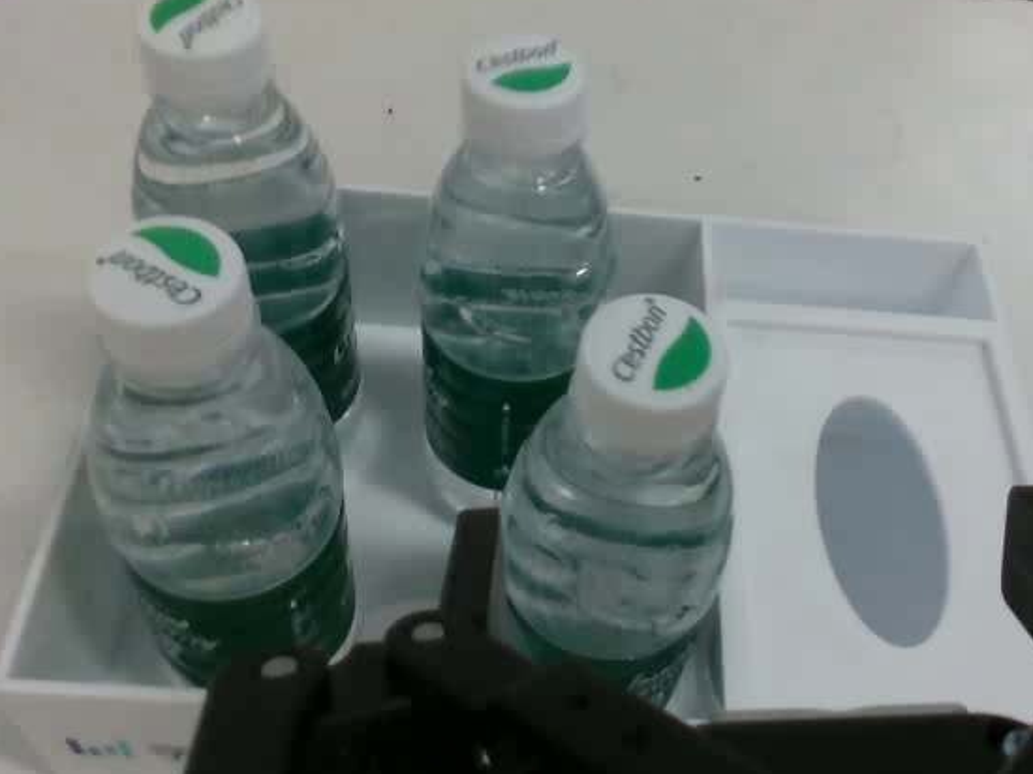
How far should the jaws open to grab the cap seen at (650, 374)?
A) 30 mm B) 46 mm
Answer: A
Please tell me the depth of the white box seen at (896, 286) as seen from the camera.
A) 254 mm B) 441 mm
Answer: B
